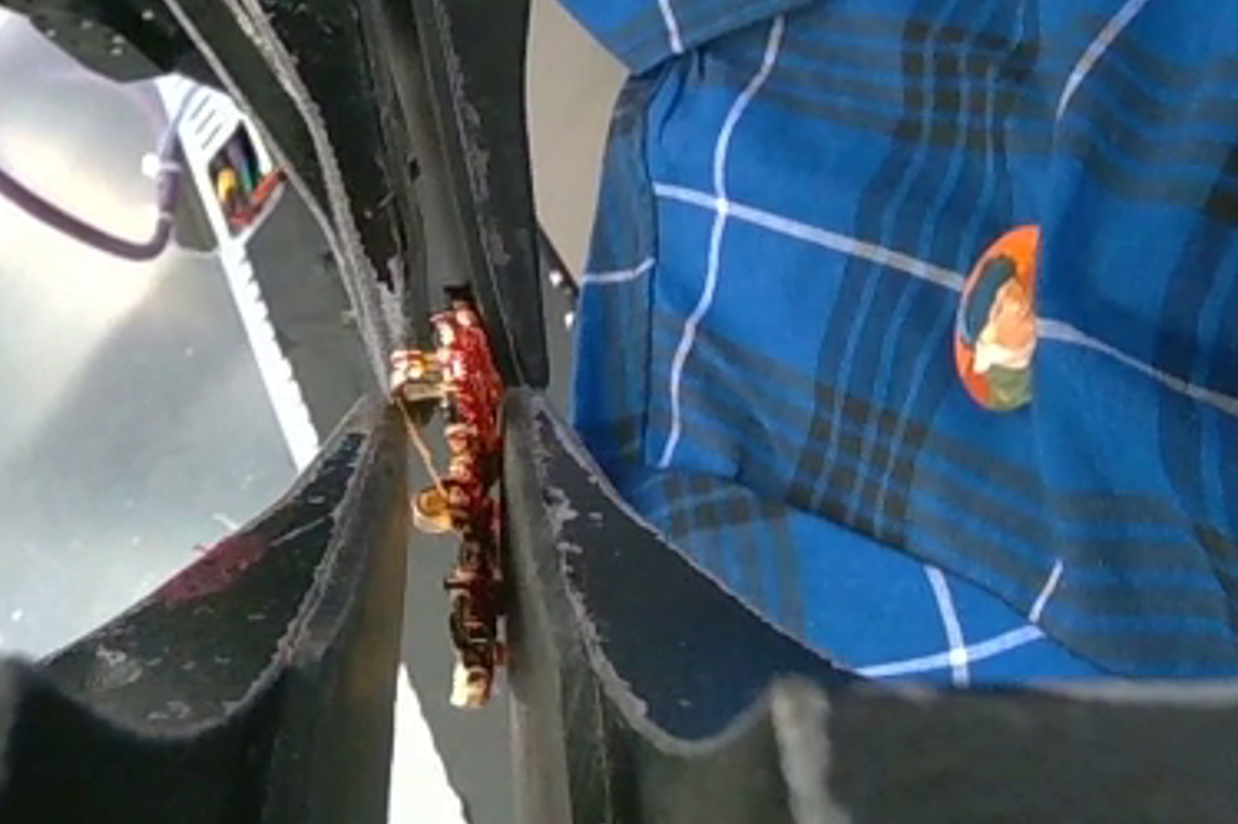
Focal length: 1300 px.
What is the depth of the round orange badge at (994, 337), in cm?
32.5
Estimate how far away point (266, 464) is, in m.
0.490
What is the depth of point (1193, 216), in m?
0.257
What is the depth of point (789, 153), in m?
0.359
